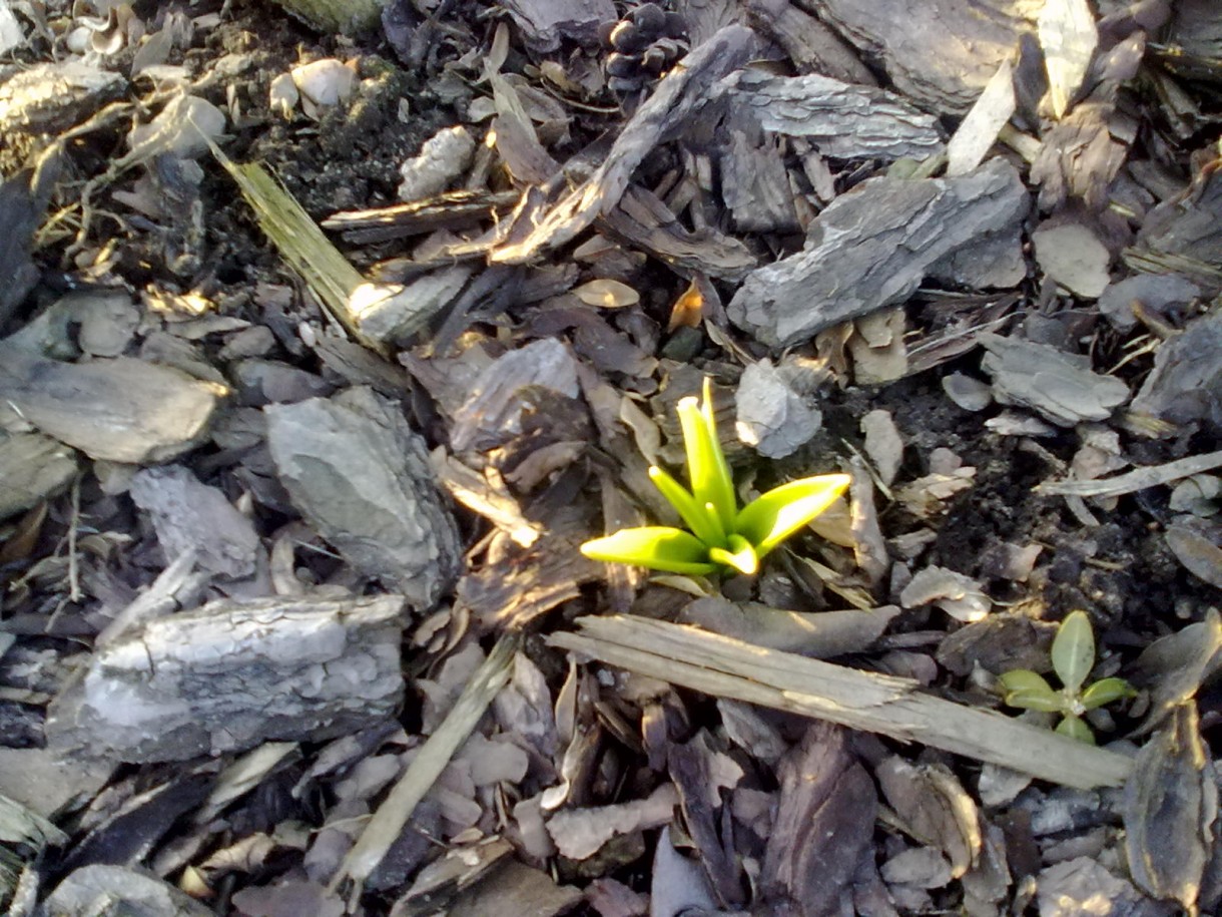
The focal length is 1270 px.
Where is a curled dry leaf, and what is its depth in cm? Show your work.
Pixel: (606, 294)
Endpoints: (573, 290), (639, 298)
Apparent span = sqrt((639 - 573)**2 + (298 - 290)**2) = 66 px
Real span ~ 1.8 cm
Distance = focal length * real span / apparent span = 1270 * 1.8 / 66 = 34.6 cm
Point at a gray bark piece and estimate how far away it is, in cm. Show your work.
Pixel: (236, 678)
Endpoints: (50, 716), (398, 646)
Apparent span = sqrt((398 - 50)**2 + (716 - 646)**2) = 355 px
Real span ~ 8.3 cm
Distance = focal length * real span / apparent span = 1270 * 8.3 / 355 = 29.7 cm
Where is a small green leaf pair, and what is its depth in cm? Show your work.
Pixel: (716, 510)
Endpoints: (582, 546), (848, 476)
Apparent span = sqrt((848 - 582)**2 + (546 - 476)**2) = 275 px
Real span ~ 6.5 cm
Distance = focal length * real span / apparent span = 1270 * 6.5 / 275 = 30.0 cm
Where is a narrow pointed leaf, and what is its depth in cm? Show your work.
Pixel: (706, 461)
Endpoints: (687, 398), (728, 531)
Apparent span = sqrt((728 - 687)**2 + (531 - 398)**2) = 139 px
Real span ~ 3.2 cm
Distance = focal length * real span / apparent span = 1270 * 3.2 / 139 = 29.2 cm
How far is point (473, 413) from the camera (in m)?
0.325
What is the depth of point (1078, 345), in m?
0.328
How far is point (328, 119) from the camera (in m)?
0.347
